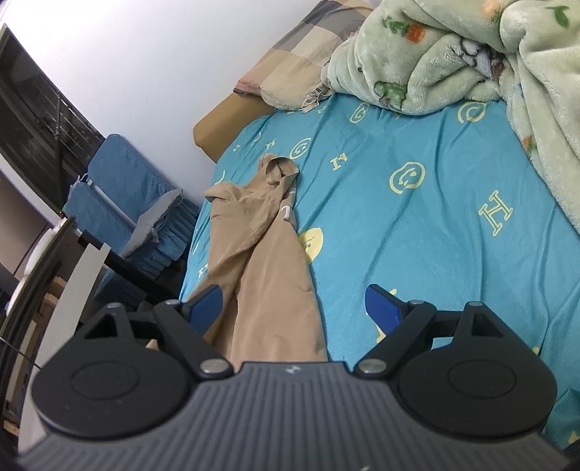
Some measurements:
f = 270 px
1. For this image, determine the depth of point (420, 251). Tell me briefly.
Maybe 296 millimetres.
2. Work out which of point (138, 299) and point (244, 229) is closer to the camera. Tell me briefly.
Point (244, 229) is closer.
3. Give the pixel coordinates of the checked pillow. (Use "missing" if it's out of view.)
(297, 62)
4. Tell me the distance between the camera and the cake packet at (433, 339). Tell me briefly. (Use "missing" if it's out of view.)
missing
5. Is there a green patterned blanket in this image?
yes
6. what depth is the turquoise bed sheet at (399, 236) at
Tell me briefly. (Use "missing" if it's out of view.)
It's 331 millimetres away.
